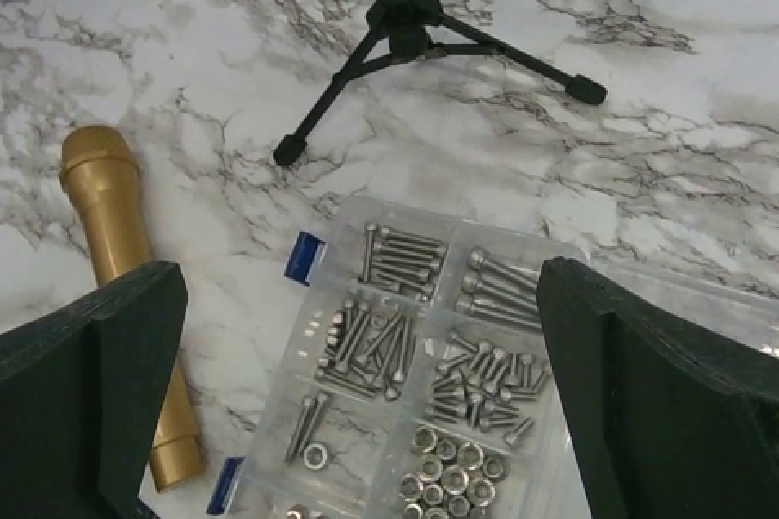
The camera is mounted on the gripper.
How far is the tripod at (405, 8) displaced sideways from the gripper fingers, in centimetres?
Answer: 1.8 cm right
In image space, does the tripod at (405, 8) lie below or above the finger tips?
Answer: above
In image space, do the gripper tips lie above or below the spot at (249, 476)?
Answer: above
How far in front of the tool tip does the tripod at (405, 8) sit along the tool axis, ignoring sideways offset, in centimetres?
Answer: ~22.2 cm
